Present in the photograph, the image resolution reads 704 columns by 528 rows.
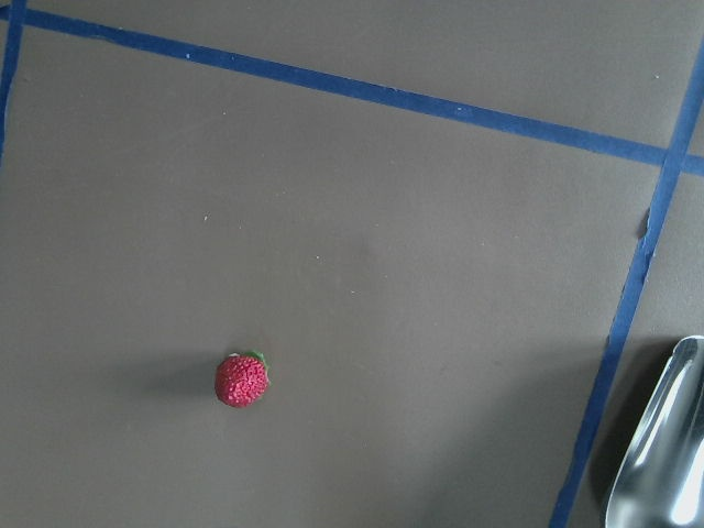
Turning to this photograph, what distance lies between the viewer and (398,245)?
29.9 centimetres

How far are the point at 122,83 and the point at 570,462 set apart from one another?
0.351m

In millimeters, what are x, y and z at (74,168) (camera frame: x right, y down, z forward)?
(-171, -57, 311)

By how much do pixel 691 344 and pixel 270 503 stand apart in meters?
0.267

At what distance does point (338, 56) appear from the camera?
0.291m

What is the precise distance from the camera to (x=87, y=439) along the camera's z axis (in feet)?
1.080

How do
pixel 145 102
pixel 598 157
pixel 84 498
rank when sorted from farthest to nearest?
pixel 84 498 > pixel 145 102 > pixel 598 157

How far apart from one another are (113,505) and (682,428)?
1.144 feet

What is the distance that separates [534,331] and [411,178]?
0.375ft

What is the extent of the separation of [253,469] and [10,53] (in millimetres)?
297

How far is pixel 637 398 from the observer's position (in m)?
0.295

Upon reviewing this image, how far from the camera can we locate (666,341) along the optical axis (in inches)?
11.41

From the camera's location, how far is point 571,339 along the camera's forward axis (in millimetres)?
295

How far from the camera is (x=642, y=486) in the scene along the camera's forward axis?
279 mm

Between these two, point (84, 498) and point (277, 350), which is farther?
point (84, 498)

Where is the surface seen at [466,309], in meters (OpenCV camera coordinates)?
(0.068, 0.028, 0.299)

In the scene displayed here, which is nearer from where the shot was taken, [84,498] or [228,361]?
[228,361]

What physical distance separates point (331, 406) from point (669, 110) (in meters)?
0.256

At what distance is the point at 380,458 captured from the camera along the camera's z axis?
314mm

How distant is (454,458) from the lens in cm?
30.9

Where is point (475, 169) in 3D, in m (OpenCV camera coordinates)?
(0.071, -0.053, 0.290)

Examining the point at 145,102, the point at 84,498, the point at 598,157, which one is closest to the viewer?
the point at 598,157

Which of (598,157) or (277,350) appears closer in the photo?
(598,157)
